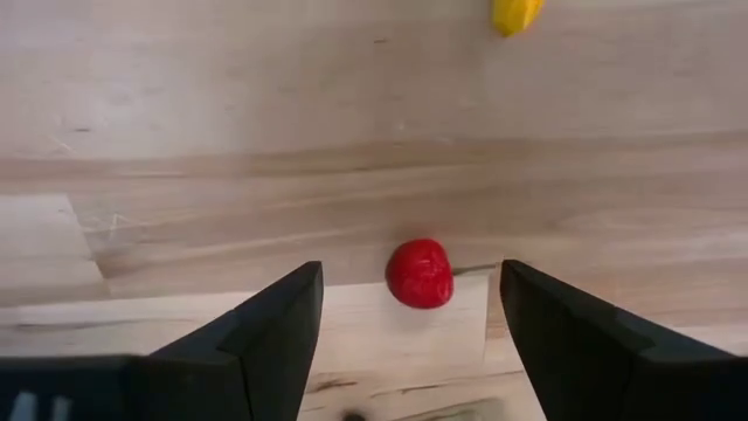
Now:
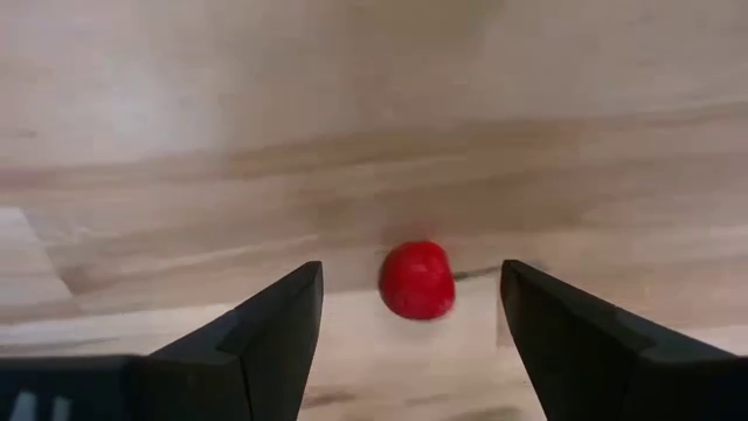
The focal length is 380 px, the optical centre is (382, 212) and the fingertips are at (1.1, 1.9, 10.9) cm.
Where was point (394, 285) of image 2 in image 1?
[400, 278]
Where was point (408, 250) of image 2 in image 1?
[412, 247]
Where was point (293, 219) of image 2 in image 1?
[310, 216]
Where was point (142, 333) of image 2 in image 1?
[165, 317]
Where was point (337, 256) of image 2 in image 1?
[349, 250]
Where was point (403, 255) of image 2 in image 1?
[408, 251]
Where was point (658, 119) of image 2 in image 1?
[633, 144]
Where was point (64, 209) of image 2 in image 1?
[106, 198]
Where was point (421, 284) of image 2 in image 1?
[424, 277]
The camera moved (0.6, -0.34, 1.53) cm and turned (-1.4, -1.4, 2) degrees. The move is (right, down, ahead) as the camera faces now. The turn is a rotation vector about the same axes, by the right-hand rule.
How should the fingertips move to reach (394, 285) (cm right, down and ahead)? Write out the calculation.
In image 1: (400, 278)
Lens distortion: small
With the camera's turn undone = (400, 278) rotated by (1.4, 1.4, -2) degrees = (411, 268)
Parallax in x = 411 - 394 = 17 px
Pixels from centre = 411 - 382 = 29 px
Depth = (focal length * move right - pixels from centre * move ahead) / parallax = (380 * 0.6 - 29 * 1.53) / 17 = (228 - 44.37) / 17 = 183.63 / 17 = 10.8 cm
Right of the camera = (x - centre x) * depth / focal length = (394 - 382) * 10.8 / 380 = 0.3 cm
Down from the camera = (y - centre y) * depth / focal length = (285 - 212) * 10.8 / 380 = 2.1 cm
From the fingertips = (right, down, depth) - fingertips = (0.3, 2.1, 10.8) - (1.1, 1.9, 10.9) = (-0.8, 0.2, -0.1) cm
Would the fingertips close on that exact spot? yes
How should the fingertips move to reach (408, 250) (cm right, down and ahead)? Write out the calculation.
In image 1: (412, 247)
Lens distortion: small
With the camera's turn undone = (412, 247) rotated by (1.4, 1.4, -2) degrees = (422, 236)
Parallax in x = 422 - 408 = 14 px
Pixels from centre = 422 - 382 = 40 px
Depth = (focal length * move right - pixels from centre * move ahead) / parallax = (380 * 0.6 - 40 * 1.53) / 14 = (228 - 61.2) / 14 = 166.8 / 14 = 11.9 cm
Right of the camera = (x - centre x) * depth / focal length = (408 - 382) * 11.9 / 380 = 0.8 cm
Down from the camera = (y - centre y) * depth / focal length = (250 - 212) * 11.9 / 380 = 1.2 cm
From the fingertips = (right, down, depth) - fingertips = (0.8, 1.2, 11.9) - (1.1, 1.9, 10.9) = (-0.3, -0.7, 1.0) cm
Would the fingertips close on that exact spot? maybe
